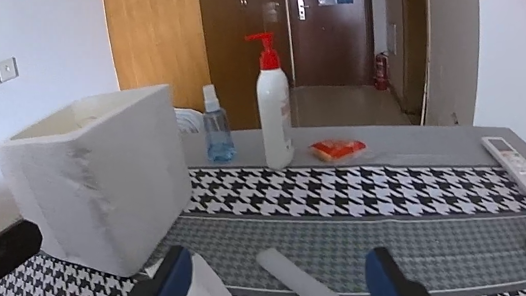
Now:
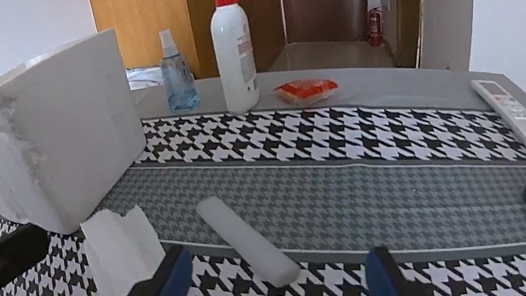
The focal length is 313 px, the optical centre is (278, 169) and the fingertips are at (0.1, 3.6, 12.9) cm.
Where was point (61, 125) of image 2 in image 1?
[127, 177]
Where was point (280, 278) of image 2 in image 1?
out of view
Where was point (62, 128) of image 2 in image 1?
[128, 179]
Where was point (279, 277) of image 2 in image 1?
out of view
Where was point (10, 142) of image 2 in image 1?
[80, 190]
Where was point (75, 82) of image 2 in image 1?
[138, 136]
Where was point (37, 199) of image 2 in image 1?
[99, 244]
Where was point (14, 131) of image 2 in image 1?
[85, 180]
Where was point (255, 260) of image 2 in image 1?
out of view
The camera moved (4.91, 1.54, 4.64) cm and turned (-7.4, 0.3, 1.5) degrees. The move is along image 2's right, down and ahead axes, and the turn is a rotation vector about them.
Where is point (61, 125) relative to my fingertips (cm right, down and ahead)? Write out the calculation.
In image 1: (127, 177)
Lens distortion: too large to triangulate
Estimated depth ≈ 23.7 cm
Right of the camera ≈ -20.0 cm
Down from the camera ≈ -4.1 cm
Offset = (right, down, depth) − fingertips = (-20.0, -4.1, 23.7) − (0.1, 3.6, 12.9) = (-20.1, -7.7, 10.8) cm
Between the fingers? no
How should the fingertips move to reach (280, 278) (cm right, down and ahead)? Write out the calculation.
In image 1: out of view, so can't triangulate
Estimated depth ≈ 19.4 cm
Right of the camera ≈ 0.2 cm
Down from the camera ≈ 7.1 cm
Offset = (right, down, depth) − fingertips = (0.2, 7.1, 19.4) − (0.1, 3.6, 12.9) = (0.1, 3.5, 6.5) cm
Between the fingers? no
